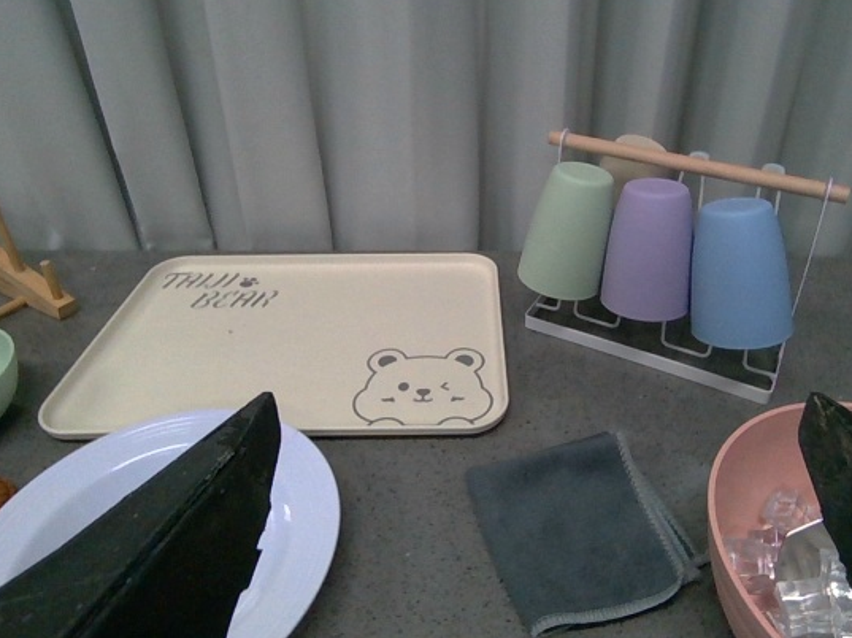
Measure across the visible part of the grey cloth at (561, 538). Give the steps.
Physical span: about 12.2 cm
Endpoints: (493, 559), (666, 507)
Span in pixels = sqrt((666 - 493)^2 + (559 - 507)^2) = 181 px
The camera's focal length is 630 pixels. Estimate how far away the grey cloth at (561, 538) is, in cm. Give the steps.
Depth = focal length * physical span / span in pixels = 630 * 12.2 / 181 = 42.5 cm
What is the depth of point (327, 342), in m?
0.608
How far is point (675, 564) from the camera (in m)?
0.391
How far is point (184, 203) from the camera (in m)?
0.725
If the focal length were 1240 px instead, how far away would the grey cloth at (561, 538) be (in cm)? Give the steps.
Depth = focal length * physical span / span in pixels = 1240 * 12.2 / 181 = 83.6 cm
